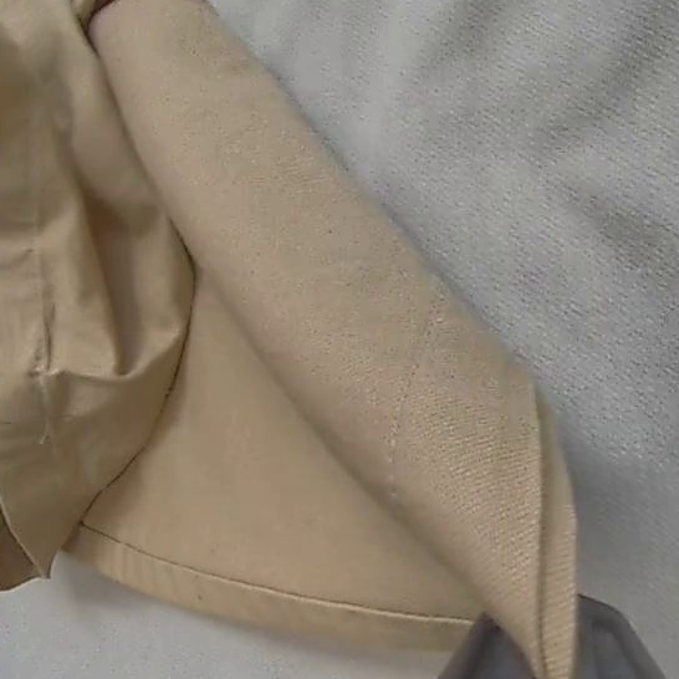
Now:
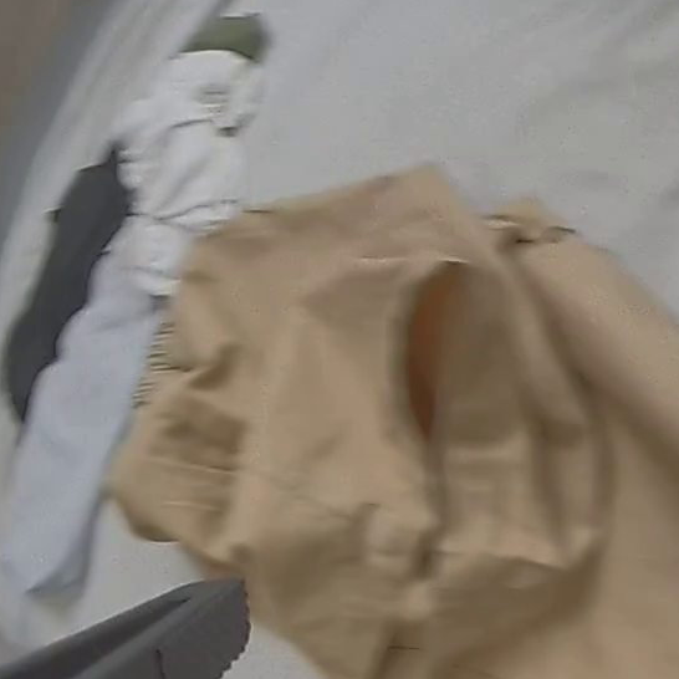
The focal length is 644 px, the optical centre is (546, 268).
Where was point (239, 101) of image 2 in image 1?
out of view
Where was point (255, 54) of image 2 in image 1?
out of view
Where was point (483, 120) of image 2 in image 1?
out of view
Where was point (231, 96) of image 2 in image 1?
out of view
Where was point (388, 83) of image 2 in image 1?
out of view
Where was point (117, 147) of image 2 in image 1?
out of view
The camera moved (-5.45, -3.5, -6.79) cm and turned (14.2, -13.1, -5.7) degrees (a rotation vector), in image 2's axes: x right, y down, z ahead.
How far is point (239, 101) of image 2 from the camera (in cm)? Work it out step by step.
Same point in image 1: out of view, so can't triangulate
Depth by eye ≈ 55.2 cm
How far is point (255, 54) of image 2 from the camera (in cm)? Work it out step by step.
Same point in image 1: out of view, so can't triangulate
Depth by eye ≈ 58.3 cm
